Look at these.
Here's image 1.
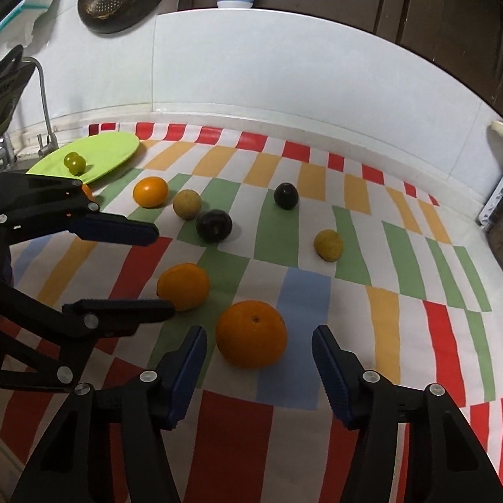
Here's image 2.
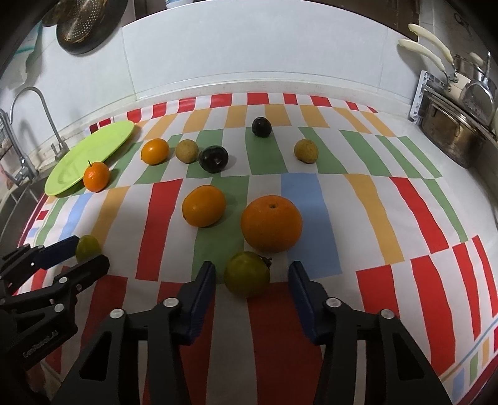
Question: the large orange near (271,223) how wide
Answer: 40 millimetres

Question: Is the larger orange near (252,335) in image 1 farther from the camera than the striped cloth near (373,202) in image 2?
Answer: no

